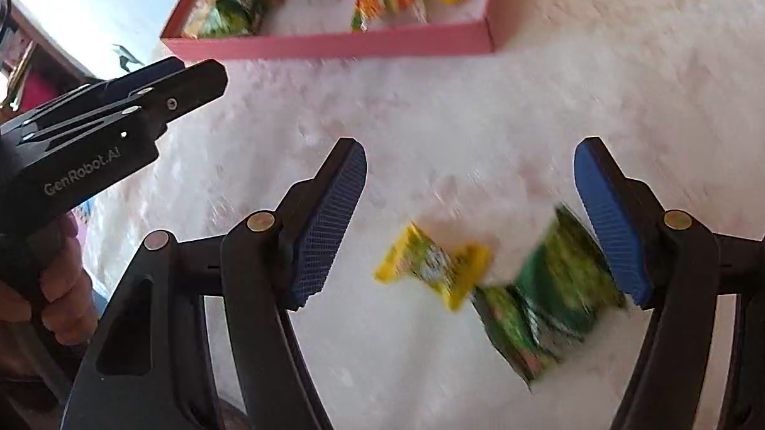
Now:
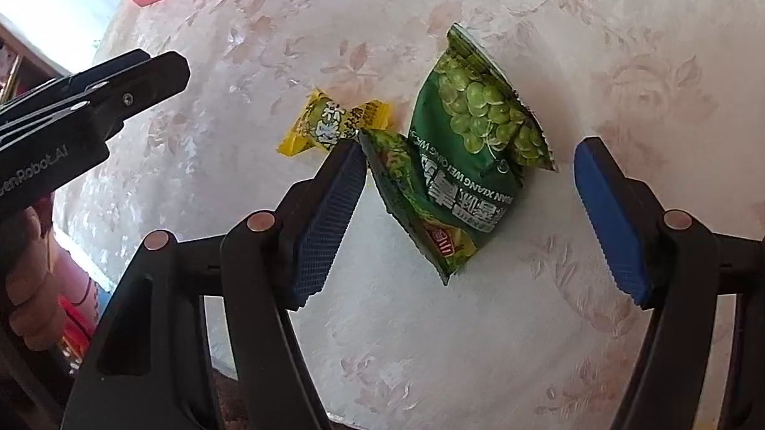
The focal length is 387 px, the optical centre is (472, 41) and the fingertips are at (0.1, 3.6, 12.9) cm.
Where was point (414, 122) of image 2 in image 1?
[522, 281]
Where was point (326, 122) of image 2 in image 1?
[432, 266]
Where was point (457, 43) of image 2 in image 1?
[564, 220]
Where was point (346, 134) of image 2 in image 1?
[453, 279]
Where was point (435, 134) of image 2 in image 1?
[539, 293]
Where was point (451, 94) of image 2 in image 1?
[555, 261]
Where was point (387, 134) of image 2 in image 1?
[496, 289]
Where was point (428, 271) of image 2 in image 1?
[512, 379]
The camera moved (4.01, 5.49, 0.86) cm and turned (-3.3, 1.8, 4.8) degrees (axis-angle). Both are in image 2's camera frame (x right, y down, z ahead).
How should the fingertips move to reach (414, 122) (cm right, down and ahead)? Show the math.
In image 1: (522, 281)
Lens distortion: too large to triangulate
Depth by eye ≈ 11.6 cm
Right of the camera = (x − centre x) × depth ÷ focal length = (414 − 472) × 11.6 ÷ 387 = -1.7 cm
Down from the camera = (y − centre y) × depth ÷ focal length = (122 − 41) × 11.6 ÷ 387 = 2.4 cm
From the fingertips = (right, down, depth) − fingertips = (-1.7, 2.4, 11.6) − (0.1, 3.6, 12.9) = (-1.8, -1.2, -1.3) cm
Between the fingers? maybe
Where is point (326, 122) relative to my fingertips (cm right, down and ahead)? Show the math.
In image 1: (432, 266)
Lens distortion: too large to triangulate
Depth by eye ≈ 13.4 cm
Right of the camera ≈ -5.4 cm
Down from the camera ≈ 3.0 cm
From the fingertips = (right, down, depth) − fingertips = (-5.4, 3.0, 13.4) − (0.1, 3.6, 12.9) = (-5.5, -0.6, 0.5) cm
Between the fingers? no
